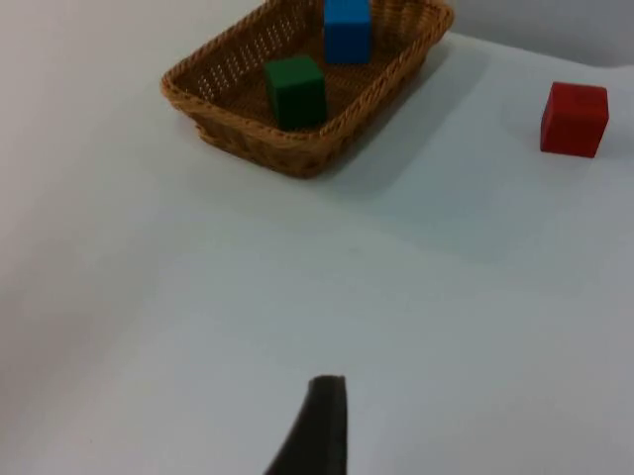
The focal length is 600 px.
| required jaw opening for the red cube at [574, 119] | 6 centimetres |
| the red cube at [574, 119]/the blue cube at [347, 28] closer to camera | The red cube |
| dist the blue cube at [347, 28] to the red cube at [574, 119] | 25 centimetres |
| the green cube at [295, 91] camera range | 58 centimetres |
